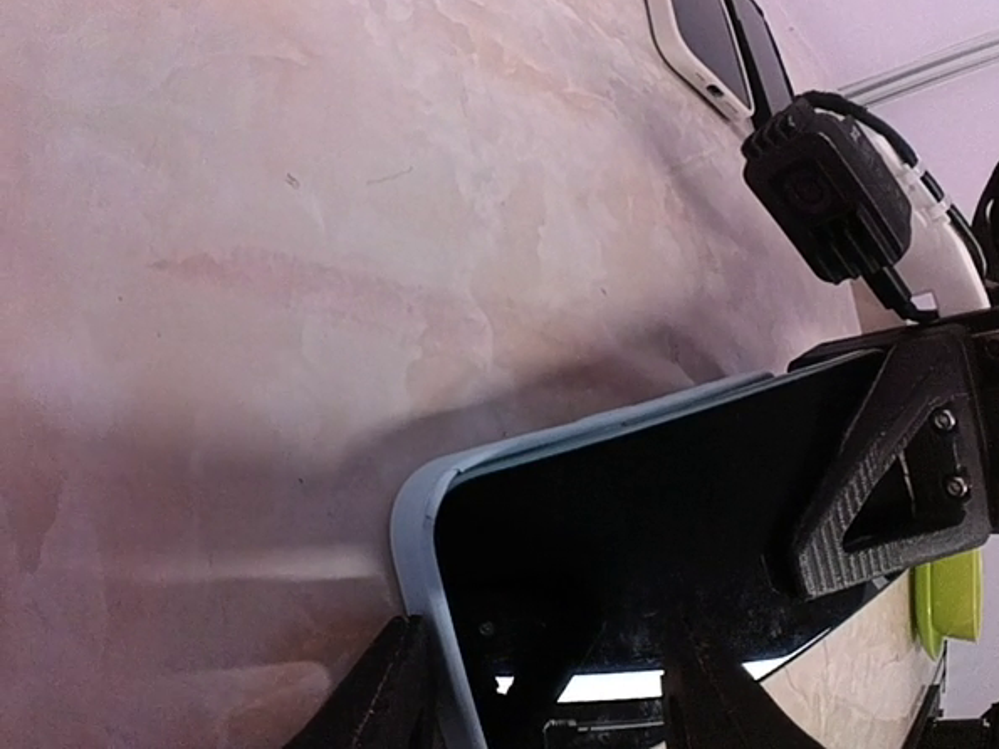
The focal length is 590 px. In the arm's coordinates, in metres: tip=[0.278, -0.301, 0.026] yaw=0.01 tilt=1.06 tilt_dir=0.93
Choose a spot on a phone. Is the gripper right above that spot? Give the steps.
Phone: at (684, 0)
Where the gripper would land: (536, 639)
Offset right in the image ≈ 0.106 m
Offset up in the image ≈ 0.250 m
Image right, in the arm's axes = (cos(yaw), sin(yaw)) = (cos(0.01), sin(0.01)) = (1.000, 0.010)
Image up, in the arm's axes = (-sin(yaw), cos(yaw)) = (-0.010, 1.000)
Move = offset right × image right + offset up × image up = 0.106 × (1.000, 0.010) + 0.250 × (-0.010, 1.000) = (0.103, 0.251) m
New position = tip + move = (0.278, -0.301) + (0.103, 0.251) = (0.381, -0.050) m
Length of the move = √(0.103² + 0.251²) = 0.271 m
Lined up (within 0.02 m)? 0.271 ≥ 0.02, so no
